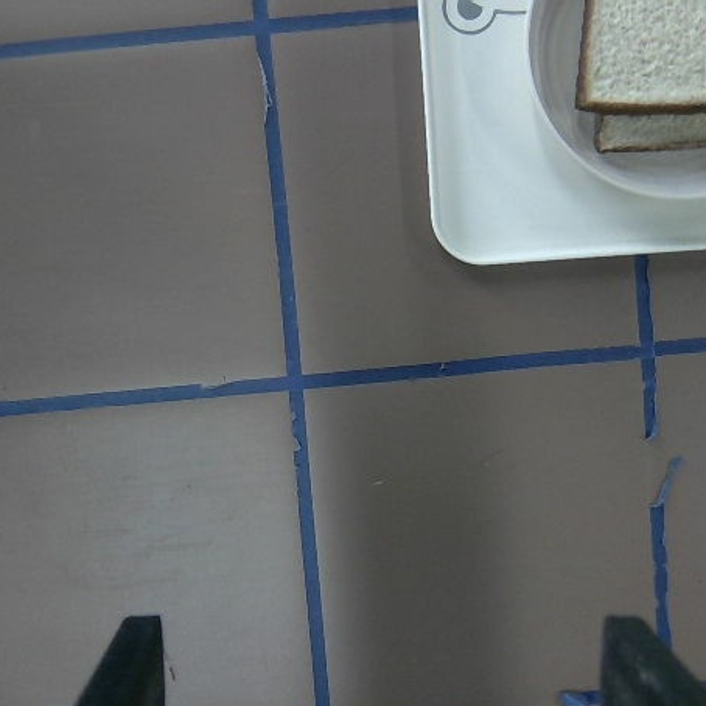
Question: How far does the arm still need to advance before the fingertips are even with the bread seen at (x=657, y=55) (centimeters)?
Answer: 31.1 centimeters

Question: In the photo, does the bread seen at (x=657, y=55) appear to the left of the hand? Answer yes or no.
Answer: No

